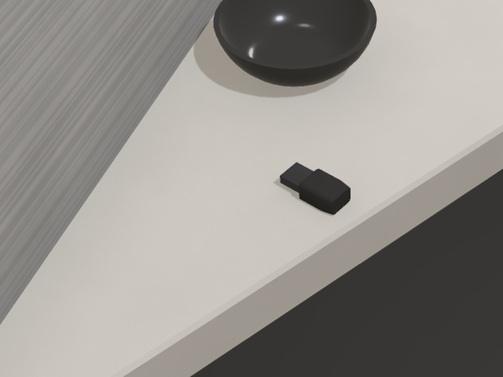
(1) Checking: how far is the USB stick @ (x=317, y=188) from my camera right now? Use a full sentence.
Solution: Looking through the camera, the USB stick @ (x=317, y=188) is about 55.8 centimeters away.
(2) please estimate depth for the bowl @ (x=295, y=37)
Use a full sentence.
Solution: From where the picture was taken, the bowl @ (x=295, y=37) is about 65.0 centimeters away.
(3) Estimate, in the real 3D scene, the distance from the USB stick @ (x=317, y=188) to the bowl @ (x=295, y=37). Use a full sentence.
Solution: Between the USB stick @ (x=317, y=188) and the bowl @ (x=295, y=37), the distance is 12.1 centimeters.
